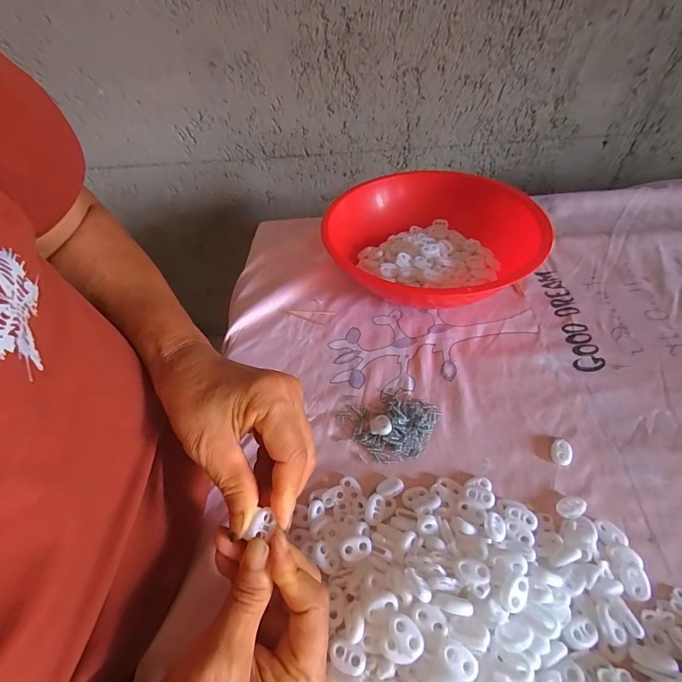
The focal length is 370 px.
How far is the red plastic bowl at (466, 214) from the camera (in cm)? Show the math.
Edges: (321, 239), (553, 239)
True size: about 28.7 cm
Size in the image = 553 - 321 = 232 px
Distance from the camera = focal length * true size / size in the image = 370 * 28.7 / 232 = 45.8 cm
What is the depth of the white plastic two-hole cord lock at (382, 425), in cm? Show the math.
Edges: (369, 425), (392, 425)
True size: about 2.1 cm
Size in the image = 392 - 369 = 23 px
Distance from the camera = focal length * true size / size in the image = 370 * 2.1 / 23 = 33.8 cm
